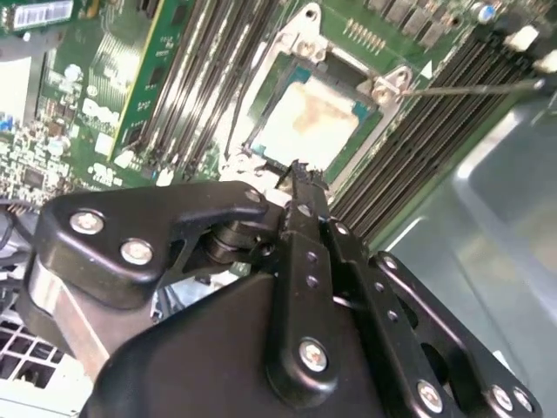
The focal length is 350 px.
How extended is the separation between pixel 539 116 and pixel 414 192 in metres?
0.073

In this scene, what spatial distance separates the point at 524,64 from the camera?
163mm

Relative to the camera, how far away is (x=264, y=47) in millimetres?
169

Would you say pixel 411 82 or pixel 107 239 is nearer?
pixel 107 239

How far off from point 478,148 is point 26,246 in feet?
0.976

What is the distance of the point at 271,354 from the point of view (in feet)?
0.204

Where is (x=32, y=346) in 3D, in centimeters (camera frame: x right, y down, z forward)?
(-16.3, 9.3, 22.8)

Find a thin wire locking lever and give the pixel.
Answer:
(474,89)

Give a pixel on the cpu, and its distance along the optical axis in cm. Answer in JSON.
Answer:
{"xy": [312, 131], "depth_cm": 18.6}

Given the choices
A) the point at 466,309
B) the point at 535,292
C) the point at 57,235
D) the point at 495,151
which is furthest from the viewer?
the point at 495,151

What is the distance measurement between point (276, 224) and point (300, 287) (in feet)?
0.134

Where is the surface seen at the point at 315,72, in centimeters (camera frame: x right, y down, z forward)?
(1.9, -6.7, 17.2)

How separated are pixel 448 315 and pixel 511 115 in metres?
0.140

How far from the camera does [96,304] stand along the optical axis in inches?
2.57

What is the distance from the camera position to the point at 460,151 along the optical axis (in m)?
0.200

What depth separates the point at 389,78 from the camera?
0.579 ft

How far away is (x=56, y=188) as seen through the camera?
21.8cm

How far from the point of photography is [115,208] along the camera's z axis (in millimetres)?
77

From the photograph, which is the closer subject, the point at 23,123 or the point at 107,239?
the point at 107,239
